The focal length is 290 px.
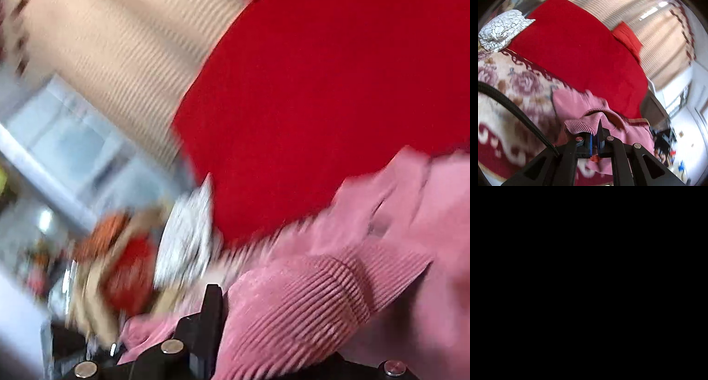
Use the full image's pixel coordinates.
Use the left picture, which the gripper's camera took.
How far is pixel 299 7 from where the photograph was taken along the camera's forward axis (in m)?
0.503

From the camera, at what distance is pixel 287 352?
66mm

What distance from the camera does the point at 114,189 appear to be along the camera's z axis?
4.559 feet

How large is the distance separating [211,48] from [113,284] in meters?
0.929

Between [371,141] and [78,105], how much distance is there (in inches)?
59.94

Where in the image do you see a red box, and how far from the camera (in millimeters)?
[132,275], 942 millimeters

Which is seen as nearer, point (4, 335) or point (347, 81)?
point (347, 81)

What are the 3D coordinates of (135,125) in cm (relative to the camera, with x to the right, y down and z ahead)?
(-53.0, -35.8, 143.6)

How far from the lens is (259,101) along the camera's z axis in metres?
0.677

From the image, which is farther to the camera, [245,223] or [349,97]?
[245,223]

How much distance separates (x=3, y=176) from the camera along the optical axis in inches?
55.26

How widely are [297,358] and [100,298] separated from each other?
936 millimetres

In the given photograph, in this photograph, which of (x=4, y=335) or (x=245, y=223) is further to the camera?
(x=4, y=335)

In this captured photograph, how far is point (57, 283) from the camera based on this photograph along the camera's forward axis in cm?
132.2

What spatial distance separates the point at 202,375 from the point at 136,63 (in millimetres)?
1320

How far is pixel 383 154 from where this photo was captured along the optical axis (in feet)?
1.450

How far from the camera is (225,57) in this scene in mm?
741

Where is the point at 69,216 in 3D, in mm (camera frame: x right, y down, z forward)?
(-858, 123, 1292)
